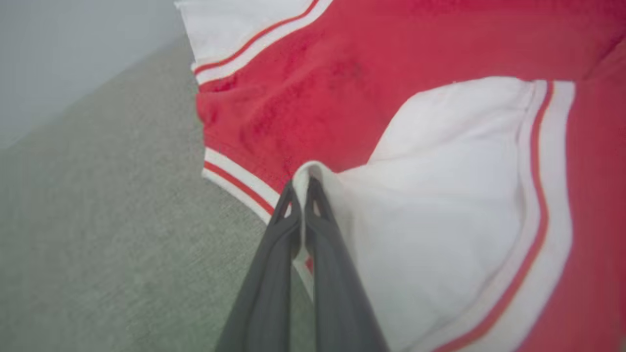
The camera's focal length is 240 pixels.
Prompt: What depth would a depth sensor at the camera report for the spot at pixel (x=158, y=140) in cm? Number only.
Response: 16.1

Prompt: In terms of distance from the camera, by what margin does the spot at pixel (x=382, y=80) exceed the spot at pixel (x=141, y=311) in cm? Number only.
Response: 4.5

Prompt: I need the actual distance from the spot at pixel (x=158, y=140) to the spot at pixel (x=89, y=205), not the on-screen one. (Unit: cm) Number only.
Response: 5.8

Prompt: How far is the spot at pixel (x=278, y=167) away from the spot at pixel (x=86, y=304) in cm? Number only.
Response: 12.0

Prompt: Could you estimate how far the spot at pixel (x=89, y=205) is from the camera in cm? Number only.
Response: 14.4

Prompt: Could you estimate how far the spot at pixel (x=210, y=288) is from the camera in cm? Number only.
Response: 10.9

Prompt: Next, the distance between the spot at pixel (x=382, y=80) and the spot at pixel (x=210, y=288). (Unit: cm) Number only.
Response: 15.2

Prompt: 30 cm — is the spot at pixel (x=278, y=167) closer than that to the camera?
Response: yes

